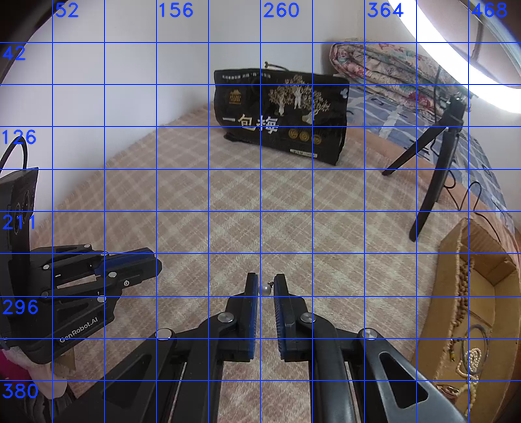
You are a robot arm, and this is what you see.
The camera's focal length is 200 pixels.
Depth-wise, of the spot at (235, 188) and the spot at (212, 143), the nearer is the spot at (235, 188).
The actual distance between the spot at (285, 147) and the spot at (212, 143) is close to 14.7 cm.
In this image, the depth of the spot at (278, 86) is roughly 25.1 cm.
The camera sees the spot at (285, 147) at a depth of 32.3 cm.
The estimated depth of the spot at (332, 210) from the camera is 24.9 cm.
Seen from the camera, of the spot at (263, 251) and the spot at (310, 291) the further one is the spot at (263, 251).
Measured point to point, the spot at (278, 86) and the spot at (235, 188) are 17.5 cm apart.
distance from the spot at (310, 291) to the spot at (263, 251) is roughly 6.7 cm
